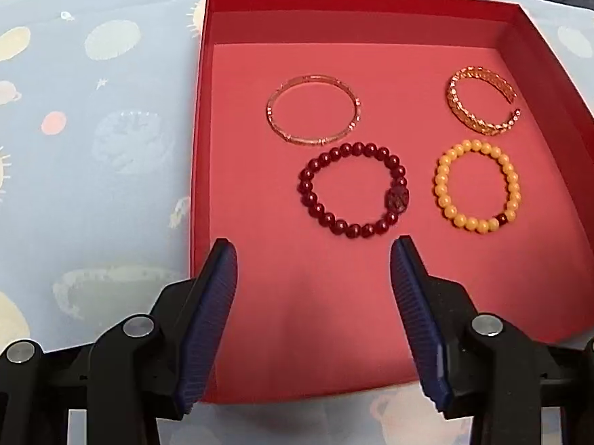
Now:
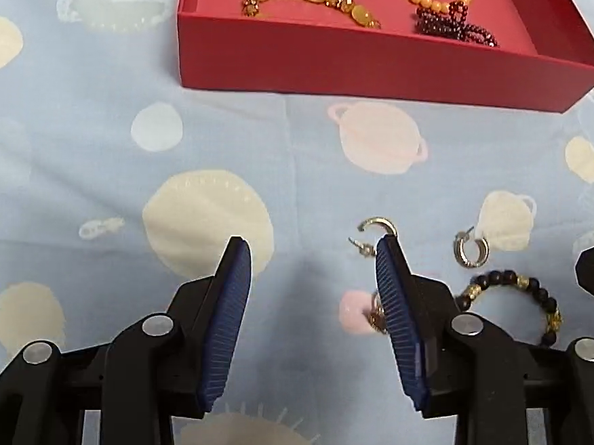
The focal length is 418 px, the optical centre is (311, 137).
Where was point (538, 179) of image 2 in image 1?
hidden
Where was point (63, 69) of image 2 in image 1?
hidden
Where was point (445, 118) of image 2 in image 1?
hidden
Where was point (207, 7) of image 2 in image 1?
hidden
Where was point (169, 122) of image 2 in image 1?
[207, 442]
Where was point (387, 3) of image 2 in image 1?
[427, 236]
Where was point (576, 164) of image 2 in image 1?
out of view
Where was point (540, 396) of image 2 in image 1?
on the gripper
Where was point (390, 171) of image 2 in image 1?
out of view
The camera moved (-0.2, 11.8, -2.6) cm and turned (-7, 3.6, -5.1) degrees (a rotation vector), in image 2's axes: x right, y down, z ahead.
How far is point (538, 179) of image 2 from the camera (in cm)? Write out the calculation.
Match in image 1: hidden, so can't triangulate
Depth ≈ 21.2 cm
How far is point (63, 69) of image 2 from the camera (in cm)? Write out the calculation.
Match in image 1: hidden, so can't triangulate
Depth ≈ 18.3 cm
